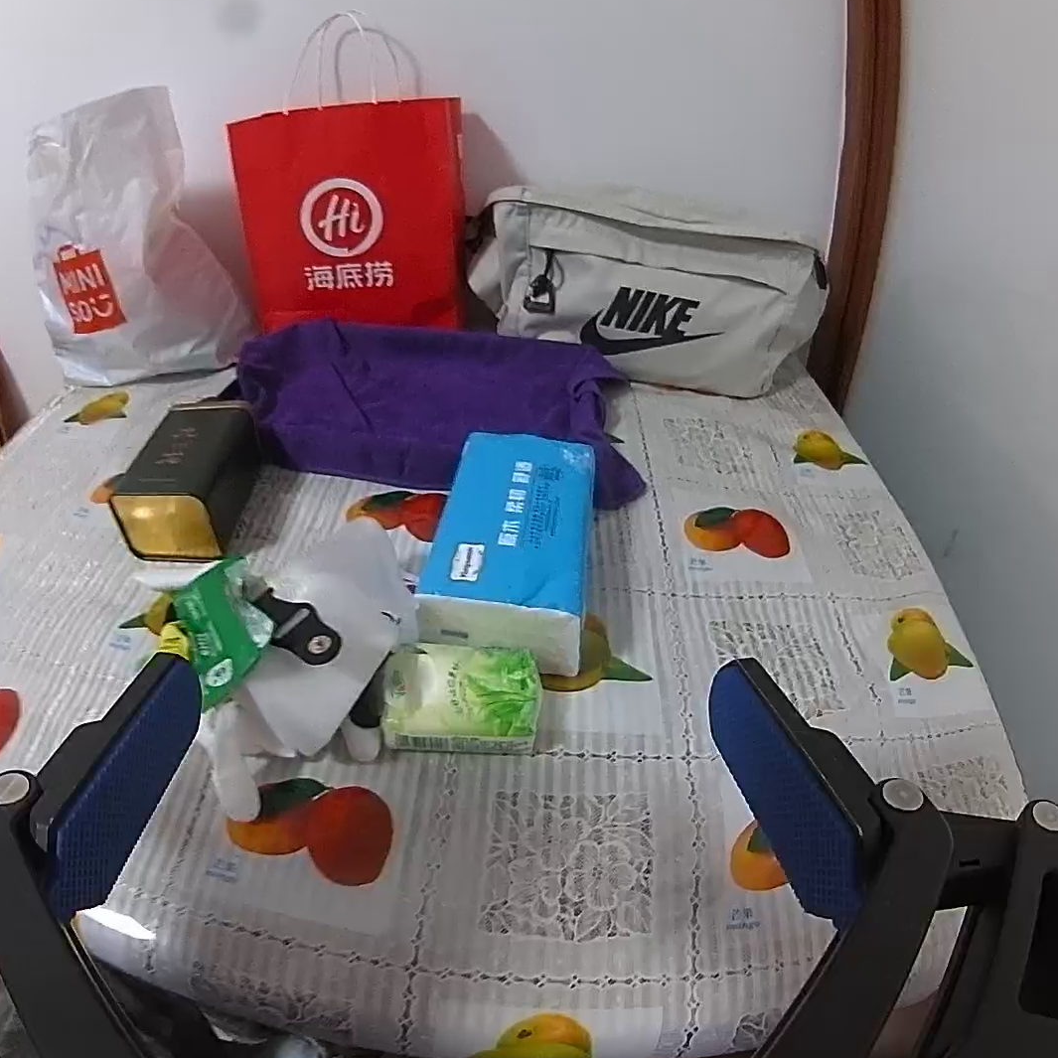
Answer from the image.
> With a dark bar growing down from the image's top, would the grey Nike pouch stay uncovered longer than the pale green tissue pack?
no
> Of the two ends of the x-interval covering the grey Nike pouch and the pale green tissue pack, which, left or right, is set by the grey Nike pouch?
right
> To approach the pale green tissue pack from the side facing the grey Nike pouch, do I come in from the left or right, in the camera view?
right
> A hand reaching in from which edge of the photo is less likely to knock the red paper bag at (x=352, y=198), left or right?
right
> Splitting the photo down the middle, which half would be safe to throw away if the red paper bag at (x=352, y=198) is needed, left or right?
right
